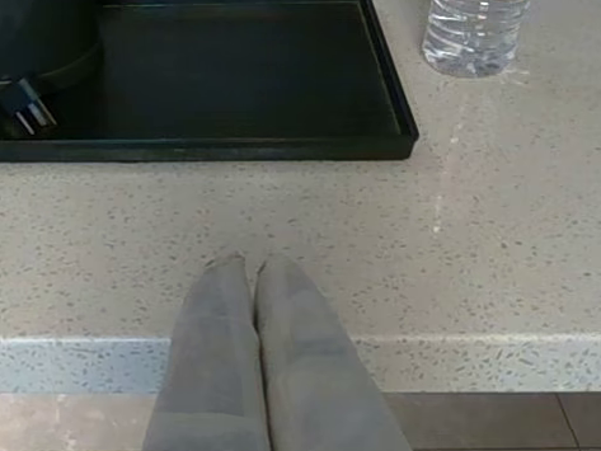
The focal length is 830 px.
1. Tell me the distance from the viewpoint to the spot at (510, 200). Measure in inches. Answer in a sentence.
The distance between the lens and the spot at (510, 200) is 19.7 in.
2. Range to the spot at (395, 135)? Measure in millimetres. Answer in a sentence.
Along the camera's viewing axis, the spot at (395, 135) is 517 mm out.
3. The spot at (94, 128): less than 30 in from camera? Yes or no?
Yes.
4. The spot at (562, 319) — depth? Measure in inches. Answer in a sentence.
From the lens, the spot at (562, 319) is about 16.5 in away.
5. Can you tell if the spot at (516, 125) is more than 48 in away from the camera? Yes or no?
No.
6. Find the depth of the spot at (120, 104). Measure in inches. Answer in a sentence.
In camera coordinates, the spot at (120, 104) has a depth of 21.9 in.
